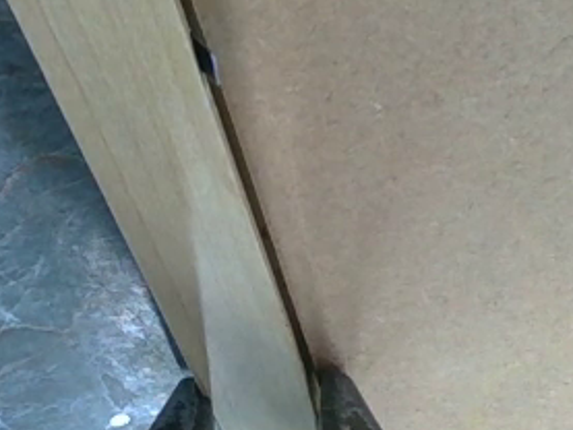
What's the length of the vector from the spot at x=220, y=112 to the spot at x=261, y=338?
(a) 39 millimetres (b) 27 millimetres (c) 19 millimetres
(a) 39 millimetres
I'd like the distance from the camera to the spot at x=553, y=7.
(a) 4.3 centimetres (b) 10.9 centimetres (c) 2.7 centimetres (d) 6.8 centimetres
(b) 10.9 centimetres
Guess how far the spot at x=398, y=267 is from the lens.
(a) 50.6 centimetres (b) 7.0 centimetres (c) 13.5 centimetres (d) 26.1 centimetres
(c) 13.5 centimetres
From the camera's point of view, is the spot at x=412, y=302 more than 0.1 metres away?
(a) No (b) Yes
(b) Yes
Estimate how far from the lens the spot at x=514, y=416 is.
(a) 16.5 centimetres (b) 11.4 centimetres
(a) 16.5 centimetres
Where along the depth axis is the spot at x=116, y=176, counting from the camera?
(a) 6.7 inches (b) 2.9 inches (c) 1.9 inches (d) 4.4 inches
(d) 4.4 inches
